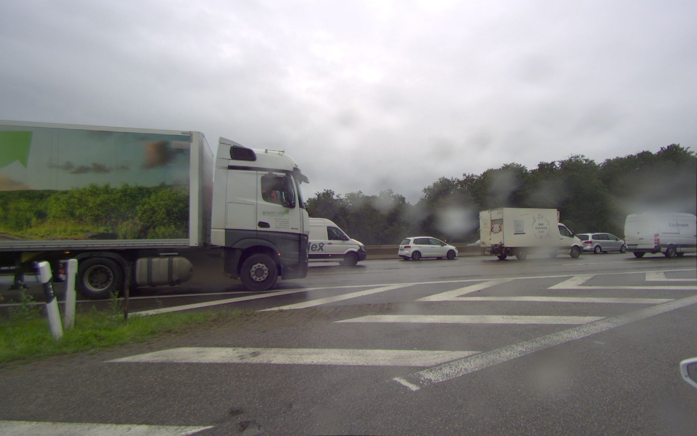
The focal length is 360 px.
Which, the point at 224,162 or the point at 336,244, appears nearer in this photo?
the point at 224,162

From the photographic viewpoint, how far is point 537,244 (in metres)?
23.4

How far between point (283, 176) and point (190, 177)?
235cm

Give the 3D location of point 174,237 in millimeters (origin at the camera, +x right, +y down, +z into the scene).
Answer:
(-4398, 398, 8883)

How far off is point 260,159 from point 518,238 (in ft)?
59.6

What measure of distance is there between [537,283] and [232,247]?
7996 mm

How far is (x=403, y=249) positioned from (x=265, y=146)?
1611cm

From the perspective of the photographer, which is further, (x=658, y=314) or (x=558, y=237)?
(x=558, y=237)

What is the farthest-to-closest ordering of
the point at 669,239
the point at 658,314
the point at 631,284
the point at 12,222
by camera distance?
the point at 669,239 → the point at 631,284 → the point at 12,222 → the point at 658,314

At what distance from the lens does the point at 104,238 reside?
8.47 m

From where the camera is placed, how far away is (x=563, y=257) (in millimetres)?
23343

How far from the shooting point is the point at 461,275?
1158cm

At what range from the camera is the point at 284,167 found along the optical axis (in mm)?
9832

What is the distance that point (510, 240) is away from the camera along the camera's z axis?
22000mm

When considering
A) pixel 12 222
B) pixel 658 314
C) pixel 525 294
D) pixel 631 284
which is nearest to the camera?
pixel 658 314

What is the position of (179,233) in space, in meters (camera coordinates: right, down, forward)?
(-4.26, 0.31, 8.90)

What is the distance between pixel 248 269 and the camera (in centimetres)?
939

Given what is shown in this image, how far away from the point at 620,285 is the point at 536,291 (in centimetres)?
254

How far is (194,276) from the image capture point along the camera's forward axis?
9.04m

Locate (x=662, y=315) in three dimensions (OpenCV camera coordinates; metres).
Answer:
(5.27, 1.53, 6.04)

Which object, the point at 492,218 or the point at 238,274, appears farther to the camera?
the point at 492,218

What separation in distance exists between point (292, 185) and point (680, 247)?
24509 mm

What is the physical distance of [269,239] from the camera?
9462 millimetres
